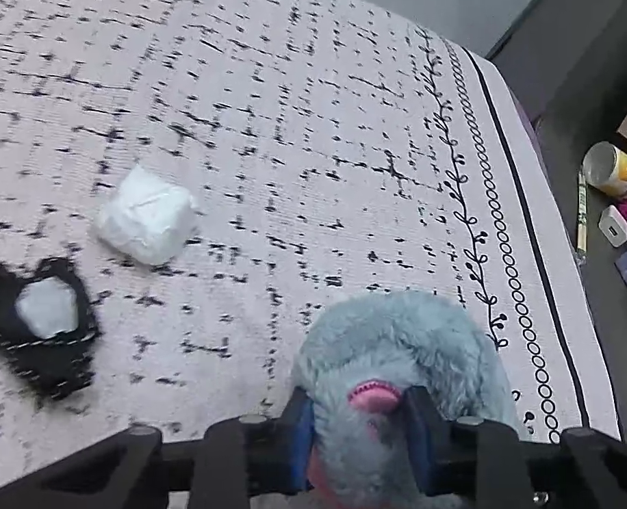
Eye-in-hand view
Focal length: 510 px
[request] Am I right that the surface at (242, 252) is closer to the camera than the plush at (404, 361), or not?
[reply] no
[request] Am I right that the bed at (164, 46) is closer to the camera than the surface at (383, 438), or not?
[reply] no
[request] Am I right that the surface at (432, 224) is closer to the camera than the surface at (83, 158), or not?
[reply] no
[request] Am I right that the surface at (163, 397) is closer to the camera than the surface at (549, 172), or not?
[reply] yes
[request] What distance is the surface at (259, 397) from the camera at? No need to be exact.
[reply] About 9 in.
